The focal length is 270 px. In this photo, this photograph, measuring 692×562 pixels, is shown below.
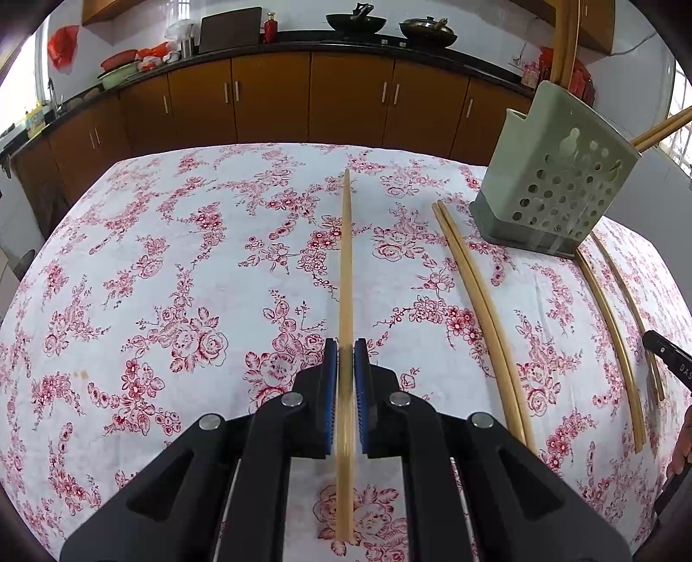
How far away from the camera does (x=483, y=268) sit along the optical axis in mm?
179

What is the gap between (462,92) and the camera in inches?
37.93

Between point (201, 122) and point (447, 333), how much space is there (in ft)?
4.88

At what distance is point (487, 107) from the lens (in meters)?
1.00

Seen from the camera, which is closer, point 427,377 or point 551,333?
point 427,377

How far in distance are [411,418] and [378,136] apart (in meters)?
1.37

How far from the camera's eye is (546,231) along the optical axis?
185 millimetres

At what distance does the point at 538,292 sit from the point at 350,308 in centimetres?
15.1

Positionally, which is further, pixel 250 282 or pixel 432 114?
pixel 432 114

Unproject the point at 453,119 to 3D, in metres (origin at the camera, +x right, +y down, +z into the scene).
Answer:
(0.542, -0.811, 1.087)

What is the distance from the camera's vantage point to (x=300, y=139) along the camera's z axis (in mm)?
1201

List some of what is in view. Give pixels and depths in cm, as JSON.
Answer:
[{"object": "bamboo chopstick", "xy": [346, 259], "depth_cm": 16.6}, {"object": "green perforated utensil holder", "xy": [552, 185], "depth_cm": 14.9}]

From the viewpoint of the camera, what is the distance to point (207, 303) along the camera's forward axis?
0.14 meters

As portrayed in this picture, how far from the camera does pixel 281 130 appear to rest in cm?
115.3

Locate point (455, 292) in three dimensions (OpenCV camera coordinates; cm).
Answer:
(7.0, 0.8, 16.1)

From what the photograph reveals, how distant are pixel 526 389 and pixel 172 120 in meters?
1.64

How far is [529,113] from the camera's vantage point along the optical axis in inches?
4.84

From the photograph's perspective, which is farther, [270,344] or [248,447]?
[270,344]
